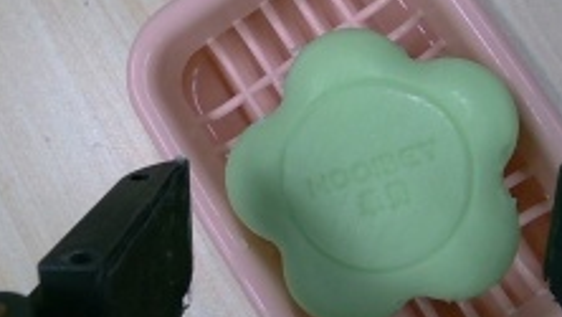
The actual distance between point 1,229 and point 497,120 is close to 15.5 cm.
The direct distance between point 297,163 and point 424,143 works out to 2.6 cm.
The distance of point 406,125 from point 545,181 is about 4.7 cm.
Of point 497,120 and point 545,181, the one with the larger depth is point 545,181.
Between point 251,287 and point 406,125, the one that comes first in depth is point 406,125.
From the viewpoint of this photo, point 424,143 is 10.9 cm away.
